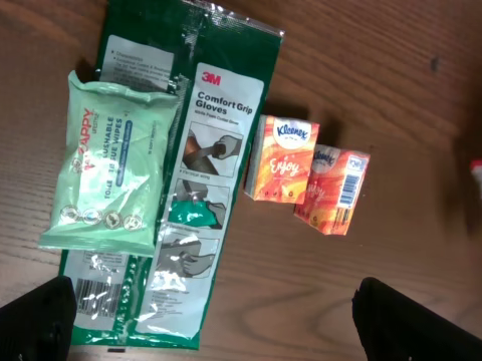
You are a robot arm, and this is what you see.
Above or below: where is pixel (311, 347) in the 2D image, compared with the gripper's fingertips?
Below
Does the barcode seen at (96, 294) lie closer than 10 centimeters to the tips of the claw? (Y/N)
N
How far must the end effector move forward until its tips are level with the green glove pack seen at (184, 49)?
20.2 centimeters
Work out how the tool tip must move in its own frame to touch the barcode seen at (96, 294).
Left: 9.7 centimeters, down: 13.4 centimeters, forward: 13.3 centimeters
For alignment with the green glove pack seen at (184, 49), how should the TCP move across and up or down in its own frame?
Left: 2.2 centimeters, up: 5.3 centimeters
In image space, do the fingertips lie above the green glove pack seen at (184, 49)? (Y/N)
N
